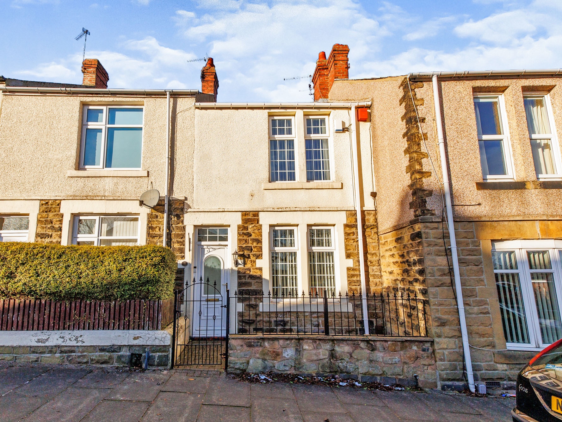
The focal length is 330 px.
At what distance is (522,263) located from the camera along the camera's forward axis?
619cm

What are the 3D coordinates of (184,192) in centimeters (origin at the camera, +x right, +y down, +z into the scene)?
(-234, -46, 815)

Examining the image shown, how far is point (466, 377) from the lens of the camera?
5.65 meters

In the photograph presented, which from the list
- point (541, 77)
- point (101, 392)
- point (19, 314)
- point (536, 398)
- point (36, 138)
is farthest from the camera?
point (36, 138)

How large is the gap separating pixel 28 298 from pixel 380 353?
6.01m

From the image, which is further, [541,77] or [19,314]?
[541,77]

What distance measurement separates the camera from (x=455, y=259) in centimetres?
597

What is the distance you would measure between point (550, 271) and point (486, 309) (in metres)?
1.54

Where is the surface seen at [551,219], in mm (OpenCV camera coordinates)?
(5071, 159, 6224)

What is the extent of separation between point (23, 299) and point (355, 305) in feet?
20.8

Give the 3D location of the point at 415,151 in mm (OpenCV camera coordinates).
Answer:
(2621, -1162, 6504)

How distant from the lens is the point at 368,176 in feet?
27.4

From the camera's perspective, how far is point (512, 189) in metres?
6.37

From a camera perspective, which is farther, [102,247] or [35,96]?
[35,96]

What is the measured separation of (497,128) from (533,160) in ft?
3.09

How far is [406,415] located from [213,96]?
355 inches

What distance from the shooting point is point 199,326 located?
6379 millimetres

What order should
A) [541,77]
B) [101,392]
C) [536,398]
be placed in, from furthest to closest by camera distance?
1. [541,77]
2. [101,392]
3. [536,398]

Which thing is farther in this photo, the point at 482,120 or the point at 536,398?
the point at 482,120

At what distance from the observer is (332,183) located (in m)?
8.23

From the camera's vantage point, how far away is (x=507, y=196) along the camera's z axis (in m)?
6.33

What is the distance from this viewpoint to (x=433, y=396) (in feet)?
17.6

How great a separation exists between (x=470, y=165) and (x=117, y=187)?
7.80 metres
